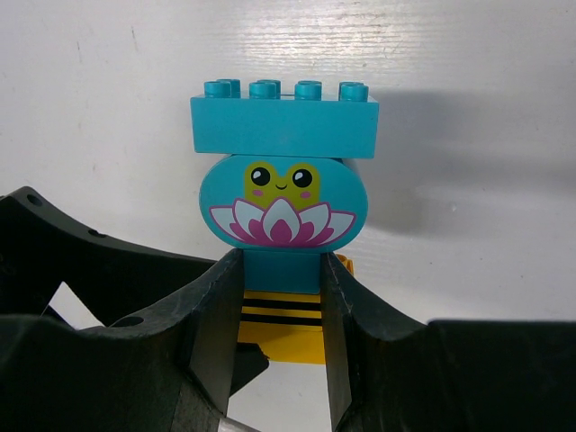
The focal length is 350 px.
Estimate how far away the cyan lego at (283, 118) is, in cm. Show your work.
Actual size ≈ 6.3 cm
Edges: (191, 116), (377, 121)
Size in pixels = √((377 − 191)² + (121 − 116)²) = 186 px
Depth = focal length × actual size / size in pixels = 350 × 6.3 / 186 = 11.9 cm
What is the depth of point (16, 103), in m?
0.348
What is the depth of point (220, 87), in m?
0.121
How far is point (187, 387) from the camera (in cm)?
7.2
